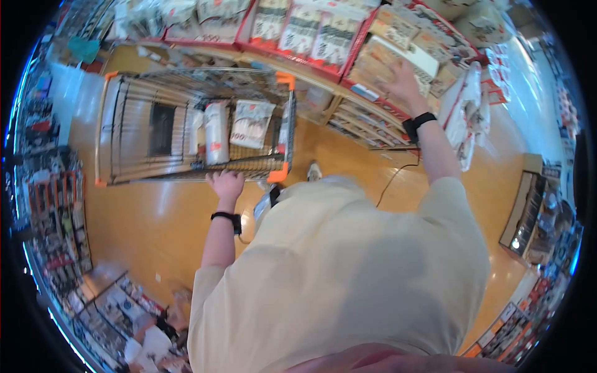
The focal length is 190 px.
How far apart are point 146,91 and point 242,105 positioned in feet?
1.763

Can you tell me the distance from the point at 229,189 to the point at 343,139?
102.6 cm

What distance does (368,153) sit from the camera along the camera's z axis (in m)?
1.322

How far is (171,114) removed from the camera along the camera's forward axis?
815 mm

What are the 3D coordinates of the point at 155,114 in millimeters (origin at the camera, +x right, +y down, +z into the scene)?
(-700, -315, 718)

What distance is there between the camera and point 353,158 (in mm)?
1373

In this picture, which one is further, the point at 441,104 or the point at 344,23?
the point at 441,104

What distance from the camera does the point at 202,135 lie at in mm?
944

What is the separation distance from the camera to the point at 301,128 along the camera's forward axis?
143.3cm

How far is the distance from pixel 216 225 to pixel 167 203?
151.4 centimetres

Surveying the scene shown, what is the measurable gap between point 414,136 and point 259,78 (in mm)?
917

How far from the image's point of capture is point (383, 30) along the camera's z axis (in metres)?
0.428

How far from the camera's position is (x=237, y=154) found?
41.35 inches

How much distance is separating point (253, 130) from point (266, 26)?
1.782 feet

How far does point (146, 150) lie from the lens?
70.3 centimetres

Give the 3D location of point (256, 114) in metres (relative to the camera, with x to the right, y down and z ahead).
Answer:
(-0.209, -0.327, 0.945)

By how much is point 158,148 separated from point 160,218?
1.249 meters

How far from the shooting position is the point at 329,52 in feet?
1.740

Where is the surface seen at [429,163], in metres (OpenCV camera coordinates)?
(0.322, -0.036, 0.383)

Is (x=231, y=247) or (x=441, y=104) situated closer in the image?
(x=231, y=247)
